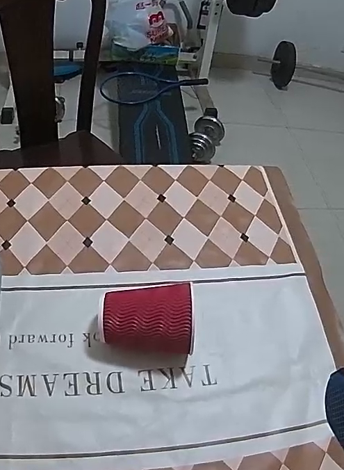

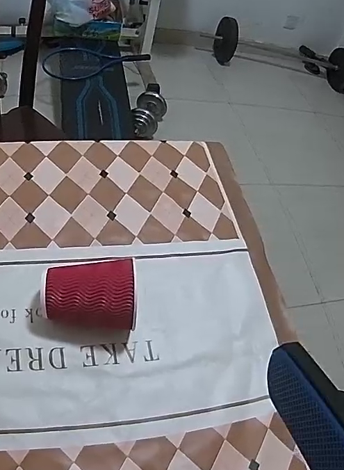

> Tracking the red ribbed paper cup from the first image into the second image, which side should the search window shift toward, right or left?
Left
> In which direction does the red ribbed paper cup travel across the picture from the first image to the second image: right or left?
Left
